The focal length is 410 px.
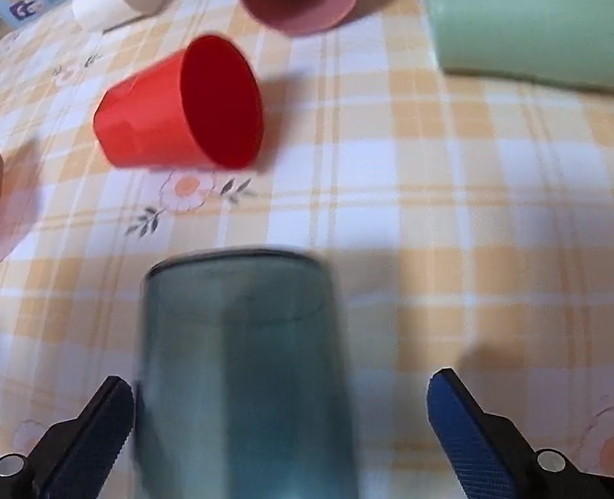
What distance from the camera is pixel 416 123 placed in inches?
7.24

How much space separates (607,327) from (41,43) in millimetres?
558

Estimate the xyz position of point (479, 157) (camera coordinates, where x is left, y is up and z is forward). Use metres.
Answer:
(-0.078, 0.042, 0.169)

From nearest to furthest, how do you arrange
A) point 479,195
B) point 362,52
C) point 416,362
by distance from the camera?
point 416,362 → point 479,195 → point 362,52

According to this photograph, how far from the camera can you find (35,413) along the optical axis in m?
0.165

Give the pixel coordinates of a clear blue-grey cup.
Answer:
(245,429)

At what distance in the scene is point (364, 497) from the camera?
0.124 m

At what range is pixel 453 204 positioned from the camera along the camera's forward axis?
0.163 meters

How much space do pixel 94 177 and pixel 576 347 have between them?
10.34 inches

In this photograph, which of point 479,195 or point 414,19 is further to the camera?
point 414,19

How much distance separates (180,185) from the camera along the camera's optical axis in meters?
0.200

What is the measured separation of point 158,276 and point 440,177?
122 millimetres

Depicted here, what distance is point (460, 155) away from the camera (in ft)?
0.562

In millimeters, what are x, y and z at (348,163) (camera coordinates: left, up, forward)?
(-19, 39, 182)

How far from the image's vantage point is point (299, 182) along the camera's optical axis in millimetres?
184

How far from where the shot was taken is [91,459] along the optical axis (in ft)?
0.248

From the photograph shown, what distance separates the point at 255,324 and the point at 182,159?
0.098m

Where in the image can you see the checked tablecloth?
[414,232]

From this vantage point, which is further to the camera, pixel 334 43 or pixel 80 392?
pixel 334 43
